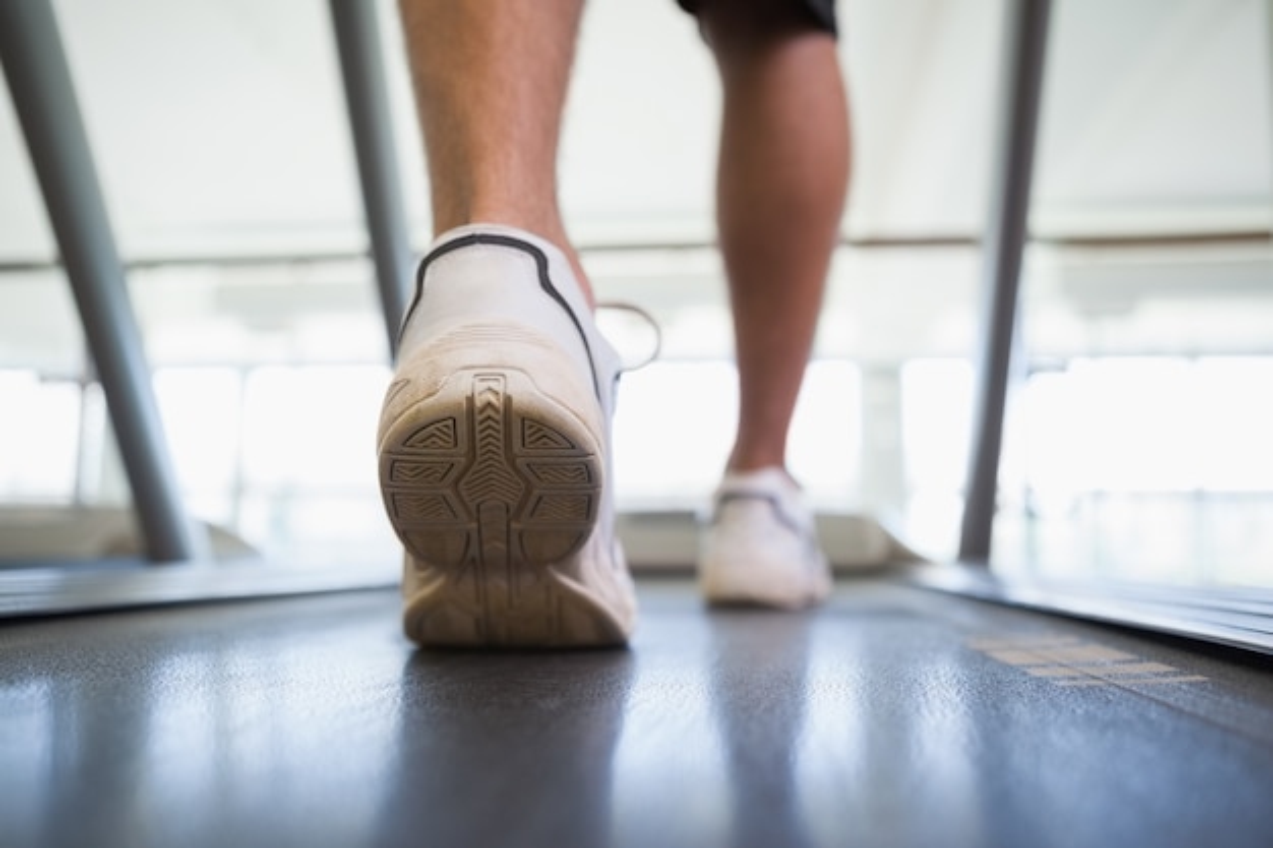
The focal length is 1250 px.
- true distance the shoe sole seen at (x=495, y=515) to the white sneaker seen at (x=505, y=450): 0.035 m
- 3D distance between the spot at (x=495, y=385) and the spot at (x=533, y=562): 0.090 m
- estimated depth of the shoe sole seen at (x=495, y=515): 0.514 m
- the spot at (x=482, y=175) ↔ the spot at (x=507, y=285) distance: 0.064 m
- measured depth of the white sneaker seen at (x=505, y=450): 0.492 m
- camera-to-spot at (x=533, y=562) distance: 0.536 m
